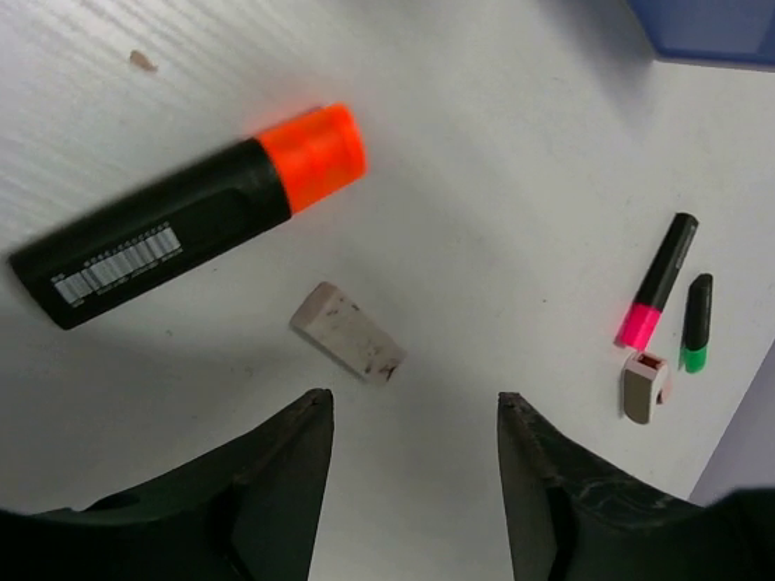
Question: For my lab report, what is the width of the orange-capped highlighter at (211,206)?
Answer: About 0.026 metres, judging by the image.

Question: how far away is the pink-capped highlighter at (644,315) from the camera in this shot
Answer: Roughly 0.404 metres.

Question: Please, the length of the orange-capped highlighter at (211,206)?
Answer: Estimated 0.105 metres.

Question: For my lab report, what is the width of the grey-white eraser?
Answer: It measures about 0.021 metres.

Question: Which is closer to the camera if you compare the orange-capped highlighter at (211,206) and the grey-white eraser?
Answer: Going with the orange-capped highlighter.

